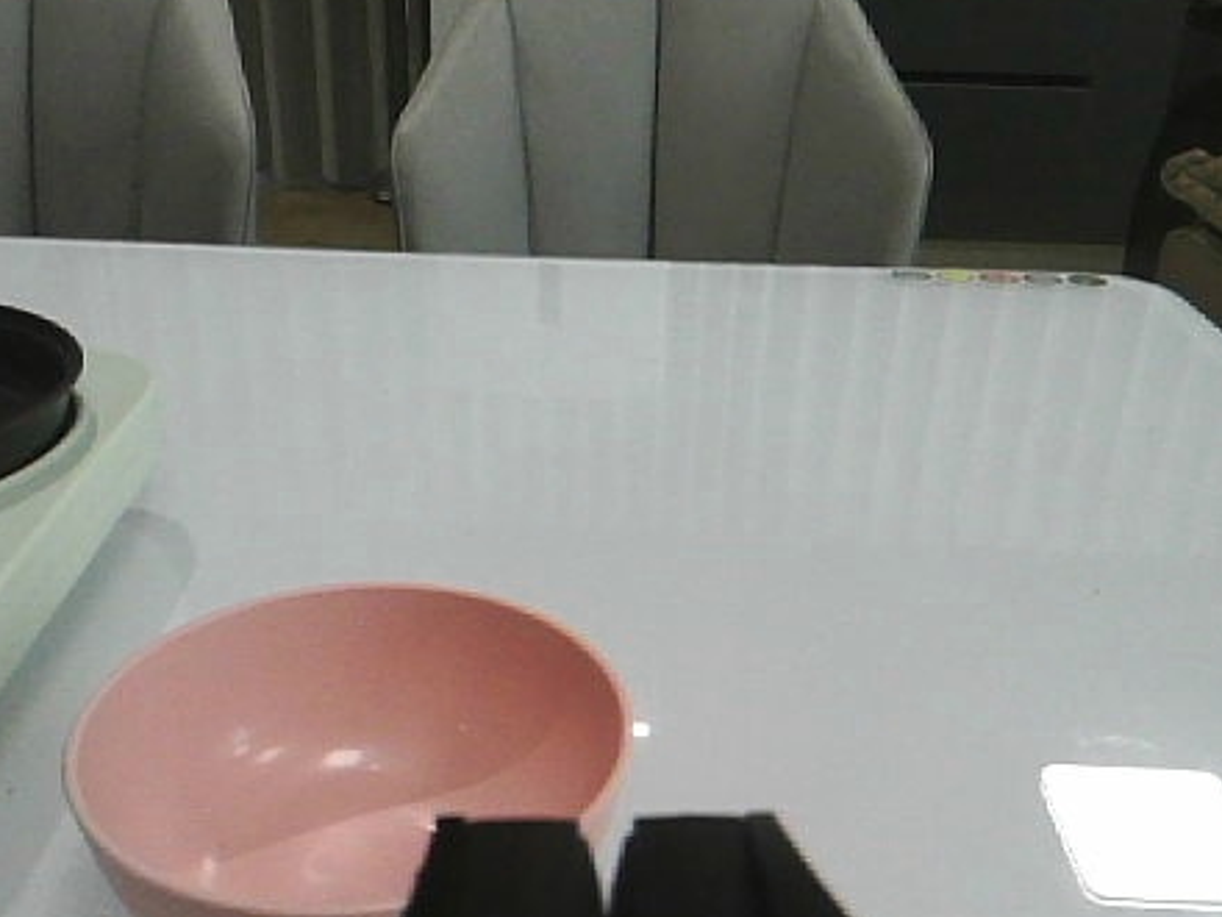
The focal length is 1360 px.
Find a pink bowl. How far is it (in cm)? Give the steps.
Position in the image: (265, 768)
Edge pixels: (123, 898), (556, 627)
Size in the image = sqrt((556 - 123)**2 + (898 - 627)**2) = 511 px
True size ~ 13.0 cm
Distance from the camera = focal length * true size / size in the image = 1360 * 13.0 / 511 = 34.6 cm
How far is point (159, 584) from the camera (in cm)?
50.6
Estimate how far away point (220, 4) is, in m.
1.26
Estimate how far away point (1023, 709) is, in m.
0.45
